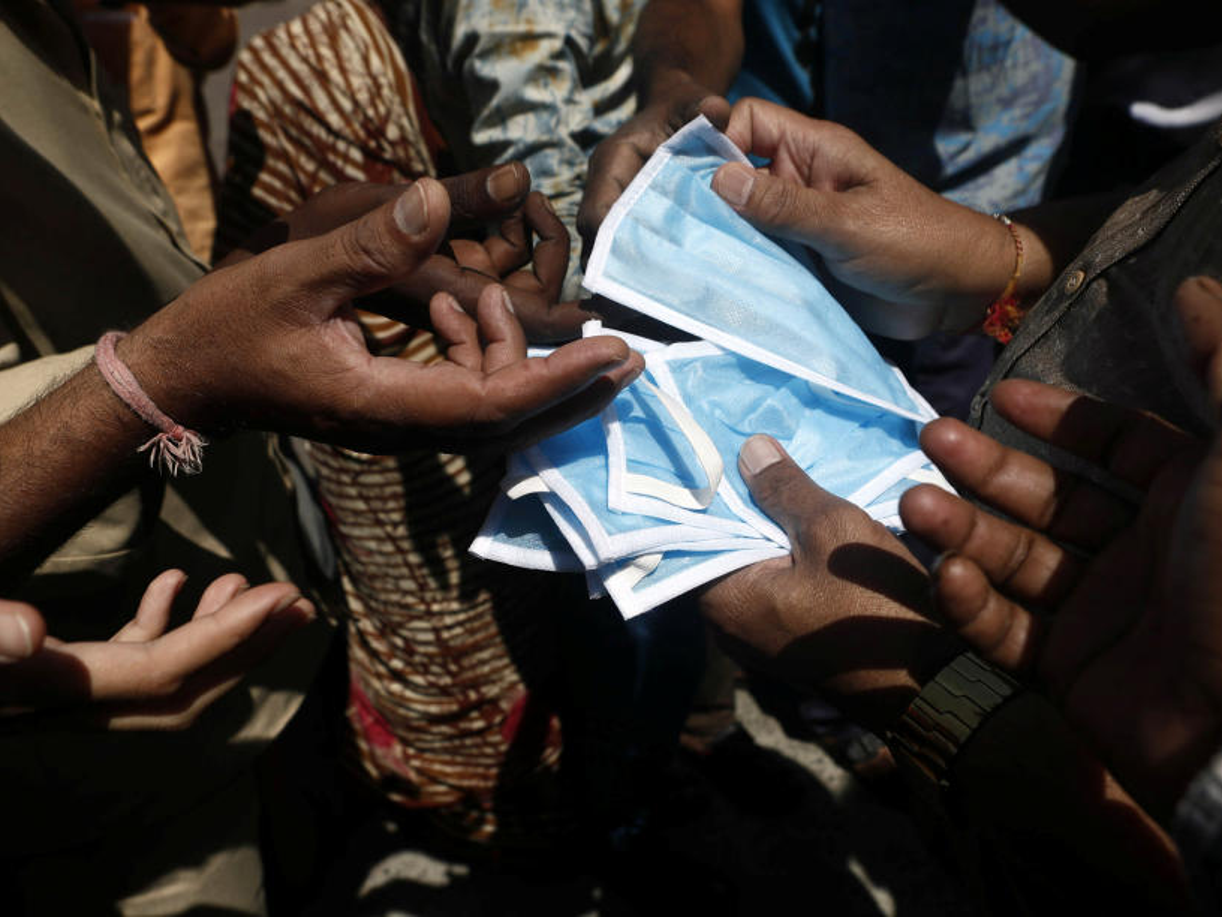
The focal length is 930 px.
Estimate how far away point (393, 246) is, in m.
0.276
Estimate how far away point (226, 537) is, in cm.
42.7
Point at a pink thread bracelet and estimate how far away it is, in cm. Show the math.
Position in the image: (171, 433)
Opposite edges: (98, 340), (193, 474)
Apparent span = √((193 − 98)² + (474 − 340)²) = 164 px
Actual span ≈ 5.5 cm
Distance = focal length × actual span / apparent span = 930 × 5.5 / 164 = 31.2 cm
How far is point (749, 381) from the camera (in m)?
0.374
